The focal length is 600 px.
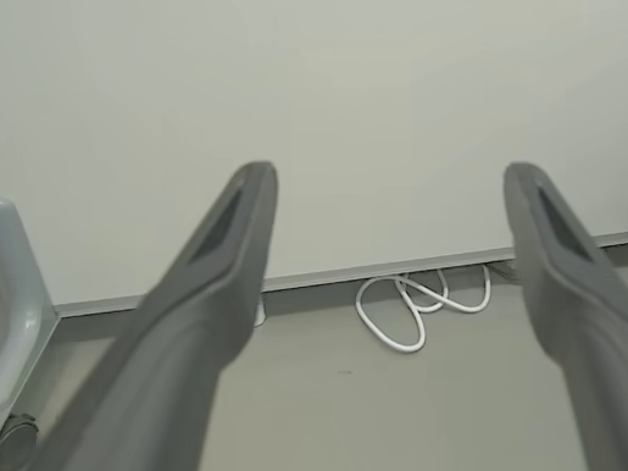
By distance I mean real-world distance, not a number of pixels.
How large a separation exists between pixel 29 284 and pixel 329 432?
422 millimetres

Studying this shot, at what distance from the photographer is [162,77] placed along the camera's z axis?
2.269 feet

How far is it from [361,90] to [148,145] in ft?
0.860

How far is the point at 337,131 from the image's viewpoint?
73.1 centimetres

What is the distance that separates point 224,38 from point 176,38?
53 millimetres

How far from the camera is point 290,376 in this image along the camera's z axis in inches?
31.84

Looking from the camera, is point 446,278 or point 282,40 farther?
point 446,278

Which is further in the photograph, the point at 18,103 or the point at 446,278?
the point at 446,278

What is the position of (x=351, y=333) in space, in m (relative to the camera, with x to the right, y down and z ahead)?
(0.056, 0.133, 0.854)

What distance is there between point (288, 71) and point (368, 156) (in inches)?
5.90

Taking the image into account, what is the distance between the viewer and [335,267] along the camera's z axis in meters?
0.845

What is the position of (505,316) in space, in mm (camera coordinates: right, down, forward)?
(270, 115, 836)

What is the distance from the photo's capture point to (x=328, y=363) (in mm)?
820

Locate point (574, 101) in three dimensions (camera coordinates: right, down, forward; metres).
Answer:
(0.334, -0.168, 0.712)

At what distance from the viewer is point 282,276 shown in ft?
2.787

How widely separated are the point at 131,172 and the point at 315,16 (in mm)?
295

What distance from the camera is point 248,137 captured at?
73.5 centimetres

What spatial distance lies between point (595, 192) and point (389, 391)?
387 mm

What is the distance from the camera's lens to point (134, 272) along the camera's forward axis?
84.1 centimetres

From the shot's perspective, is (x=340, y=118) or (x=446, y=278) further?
(x=446, y=278)

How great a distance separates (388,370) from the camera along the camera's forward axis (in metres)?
0.793
